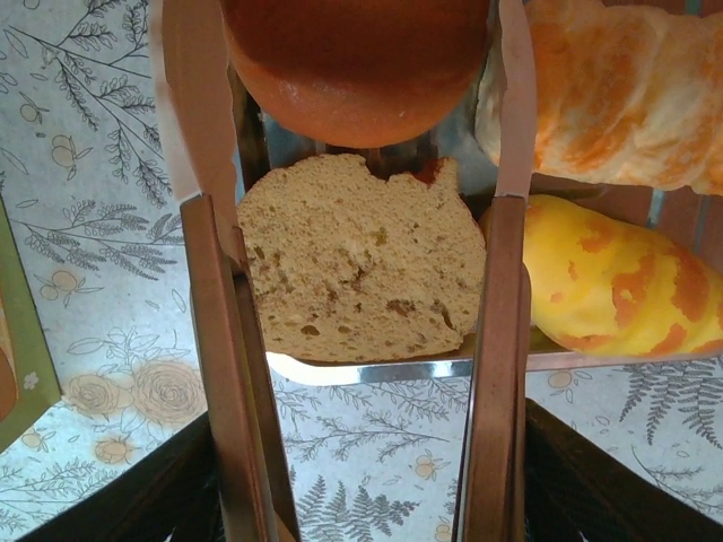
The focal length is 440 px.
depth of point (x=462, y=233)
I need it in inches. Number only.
7.1
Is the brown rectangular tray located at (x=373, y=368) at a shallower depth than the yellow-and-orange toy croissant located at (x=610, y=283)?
no
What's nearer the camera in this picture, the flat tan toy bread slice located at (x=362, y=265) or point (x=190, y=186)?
point (x=190, y=186)
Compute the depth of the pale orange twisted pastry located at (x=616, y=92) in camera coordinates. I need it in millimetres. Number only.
139
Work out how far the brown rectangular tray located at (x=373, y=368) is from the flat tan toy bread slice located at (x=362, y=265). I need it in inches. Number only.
2.4
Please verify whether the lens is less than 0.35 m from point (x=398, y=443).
yes
